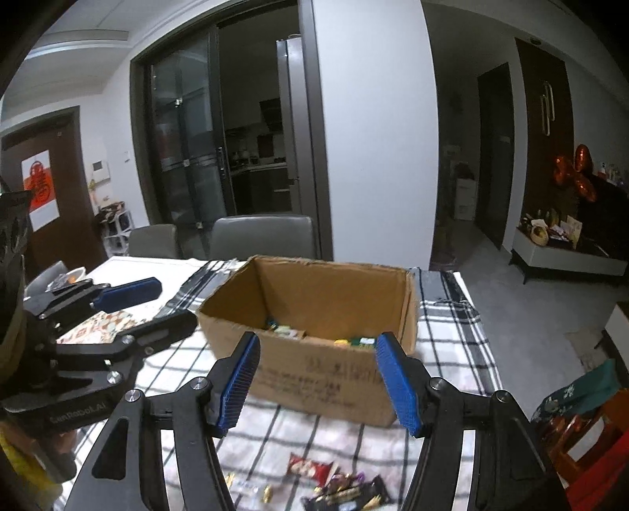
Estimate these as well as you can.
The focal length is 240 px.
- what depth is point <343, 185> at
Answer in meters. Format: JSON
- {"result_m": 1.26}
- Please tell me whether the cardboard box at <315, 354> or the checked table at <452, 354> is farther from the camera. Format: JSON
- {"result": "checked table"}
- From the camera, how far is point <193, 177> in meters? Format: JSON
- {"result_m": 1.54}
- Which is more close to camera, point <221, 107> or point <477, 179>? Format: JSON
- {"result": "point <221, 107>"}
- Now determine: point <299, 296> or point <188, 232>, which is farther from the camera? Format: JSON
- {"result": "point <188, 232>"}
